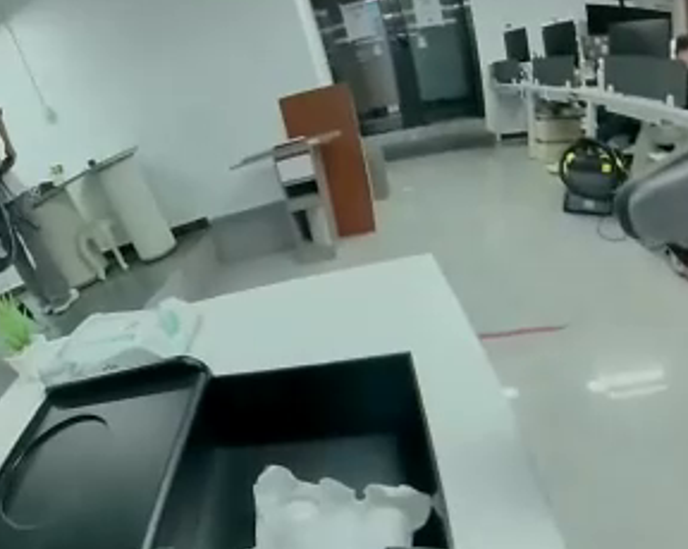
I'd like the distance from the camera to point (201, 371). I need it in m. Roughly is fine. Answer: Around 0.20 metres.
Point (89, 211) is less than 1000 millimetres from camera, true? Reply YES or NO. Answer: NO.
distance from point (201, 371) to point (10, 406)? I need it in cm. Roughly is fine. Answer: Estimated: 37 centimetres.
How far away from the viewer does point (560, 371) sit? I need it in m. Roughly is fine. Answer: 1.23 metres from the camera.
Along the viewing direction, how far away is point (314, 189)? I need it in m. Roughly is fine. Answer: I'd say 2.25 metres.
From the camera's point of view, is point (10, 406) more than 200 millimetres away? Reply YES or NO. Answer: YES.
